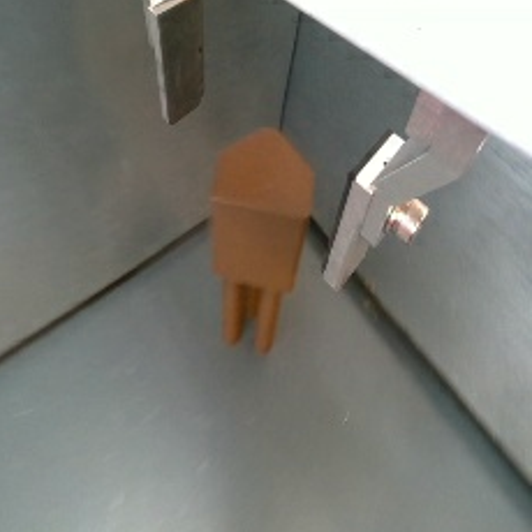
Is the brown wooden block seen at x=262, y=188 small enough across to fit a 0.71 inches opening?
No
